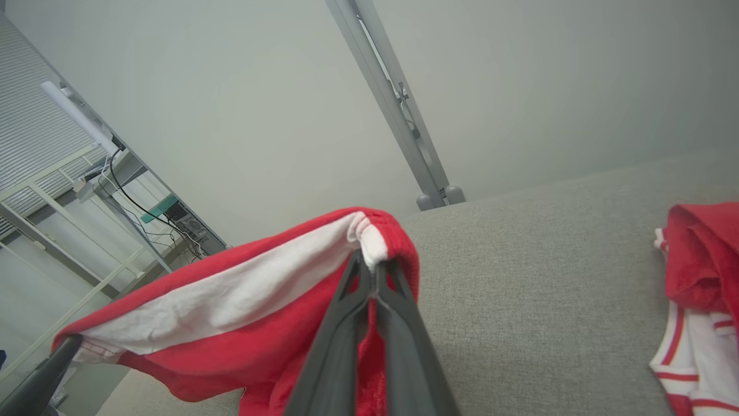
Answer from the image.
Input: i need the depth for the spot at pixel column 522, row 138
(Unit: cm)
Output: It's 55.7cm away.
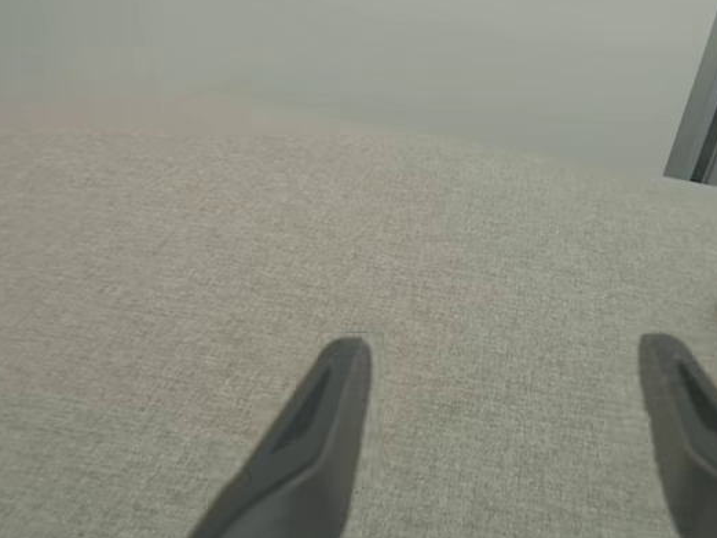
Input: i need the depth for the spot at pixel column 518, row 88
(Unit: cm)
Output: It's 68.0cm away.
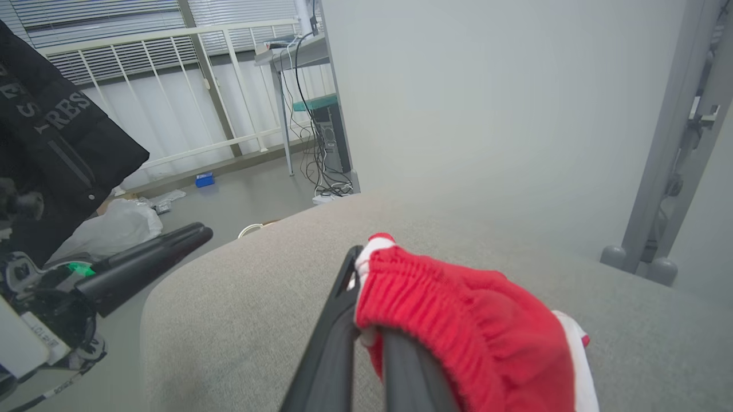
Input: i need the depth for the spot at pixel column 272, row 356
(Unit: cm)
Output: It's 27.7cm away.
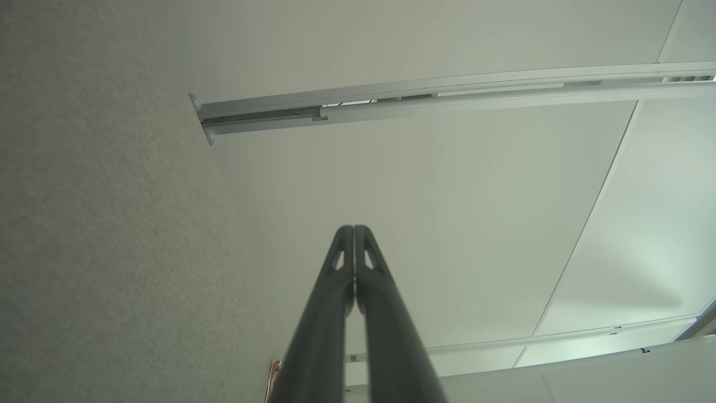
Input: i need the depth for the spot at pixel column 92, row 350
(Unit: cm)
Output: It's 15.2cm away.
